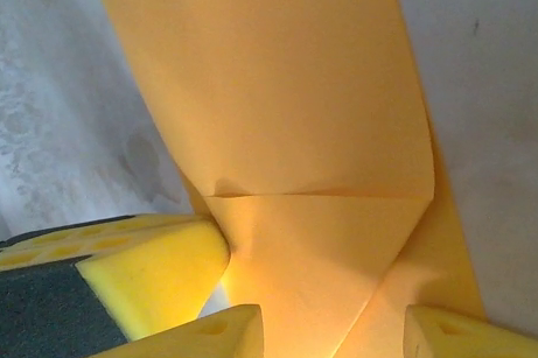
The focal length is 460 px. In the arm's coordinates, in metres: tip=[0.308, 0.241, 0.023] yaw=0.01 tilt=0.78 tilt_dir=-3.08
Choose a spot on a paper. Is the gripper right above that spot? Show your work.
Paper: at (263, 44)
Going straight down, the gripper lands at: (371, 297)
Error right in the image ≈ -0.032 m
Error up in the image ≈ 0.049 m
Image right, in the arm's axes = (cos(yaw), sin(yaw)) = (cos(0.01), sin(0.01)) = (1.000, 0.010)
Image up, in the arm's axes = (-sin(yaw), cos(yaw)) = (-0.010, 1.000)
Move = error right * image right + error up * image up = -0.032 * (1.000, 0.010) + 0.049 * (-0.010, 1.000) = (-0.032, 0.049) m
Target = tip + move = (0.308, 0.241) + (-0.032, 0.049) = (0.276, 0.290) m
Length of the move = sqrt((-0.032)^2 + 0.049^2) = 0.059 m
Lined up (within 0.02 m)? 0.059 >= 0.02, so no
